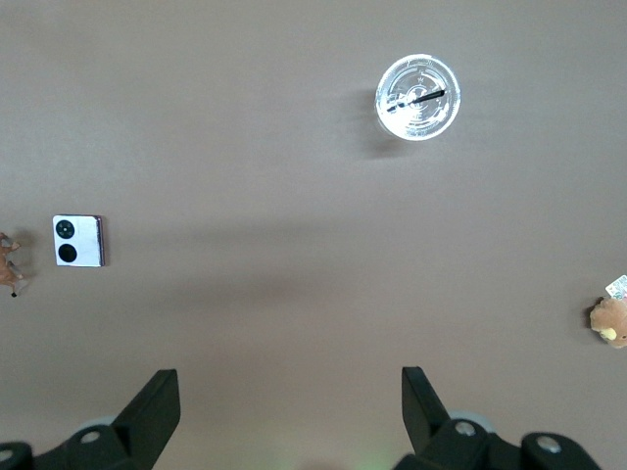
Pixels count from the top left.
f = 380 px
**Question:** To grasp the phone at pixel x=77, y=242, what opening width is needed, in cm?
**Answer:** 8.0 cm, roughly.

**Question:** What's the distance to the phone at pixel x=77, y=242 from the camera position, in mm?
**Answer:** 614 mm, roughly.

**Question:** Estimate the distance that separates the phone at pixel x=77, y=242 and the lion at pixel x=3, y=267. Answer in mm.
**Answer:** Somewhere around 127 mm.

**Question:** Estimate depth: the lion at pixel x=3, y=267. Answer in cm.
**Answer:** Around 61.1 cm.

